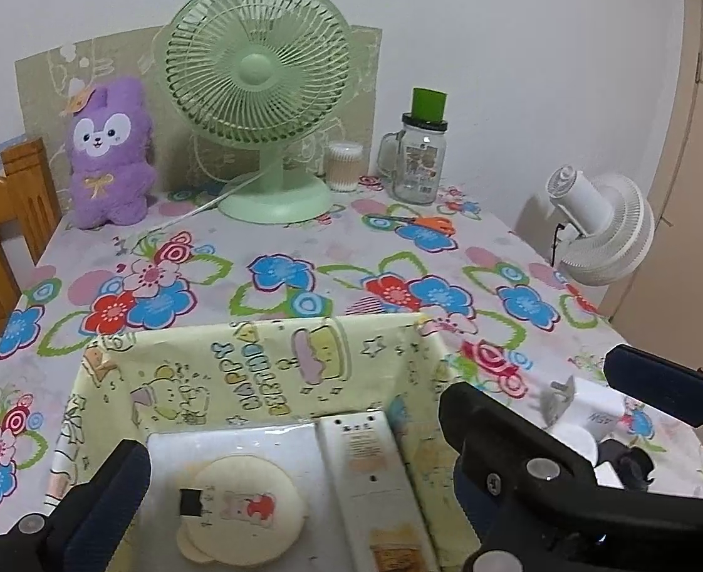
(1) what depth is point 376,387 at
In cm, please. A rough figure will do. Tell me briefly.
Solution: I'd estimate 24 cm.
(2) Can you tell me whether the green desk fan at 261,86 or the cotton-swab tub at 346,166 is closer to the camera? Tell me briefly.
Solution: The green desk fan, by the look of it.
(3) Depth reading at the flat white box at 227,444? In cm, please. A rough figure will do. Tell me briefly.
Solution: Depth: 23 cm.
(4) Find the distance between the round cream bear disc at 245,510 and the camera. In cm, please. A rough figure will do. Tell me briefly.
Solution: Roughly 19 cm from the viewpoint.
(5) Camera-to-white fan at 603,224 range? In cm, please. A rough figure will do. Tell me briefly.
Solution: Looks like 74 cm.
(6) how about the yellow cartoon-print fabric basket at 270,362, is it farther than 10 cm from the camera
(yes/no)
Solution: yes
